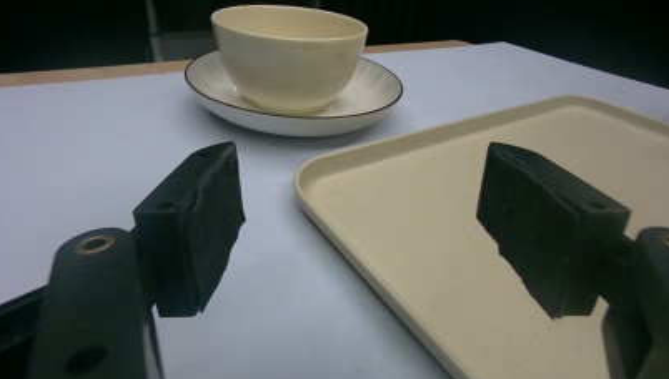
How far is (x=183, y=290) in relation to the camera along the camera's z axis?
75mm

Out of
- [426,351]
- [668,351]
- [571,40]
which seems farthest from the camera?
[571,40]

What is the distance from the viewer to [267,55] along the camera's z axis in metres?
0.242

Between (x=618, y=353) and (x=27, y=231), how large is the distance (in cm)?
22.8

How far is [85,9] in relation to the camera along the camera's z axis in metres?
1.329

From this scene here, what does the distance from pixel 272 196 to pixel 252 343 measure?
0.309 feet

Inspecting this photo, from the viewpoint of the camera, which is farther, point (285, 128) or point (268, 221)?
point (285, 128)

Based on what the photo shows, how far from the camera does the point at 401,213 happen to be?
0.212 metres

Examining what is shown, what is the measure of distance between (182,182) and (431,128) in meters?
0.235

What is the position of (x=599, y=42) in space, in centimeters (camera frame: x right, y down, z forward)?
(62.8, -34.9, 84.1)

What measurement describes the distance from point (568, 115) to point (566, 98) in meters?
0.026

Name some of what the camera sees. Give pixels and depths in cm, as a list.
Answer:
- bowl [288,57]: 24.1 cm

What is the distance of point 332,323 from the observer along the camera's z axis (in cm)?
15.0

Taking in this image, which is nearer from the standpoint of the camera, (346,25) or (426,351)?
(426,351)

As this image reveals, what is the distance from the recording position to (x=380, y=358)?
13.9 centimetres

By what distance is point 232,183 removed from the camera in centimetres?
9.8

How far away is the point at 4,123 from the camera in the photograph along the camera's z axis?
25.4 centimetres

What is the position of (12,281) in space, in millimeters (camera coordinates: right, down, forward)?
(-134, 38, 150)
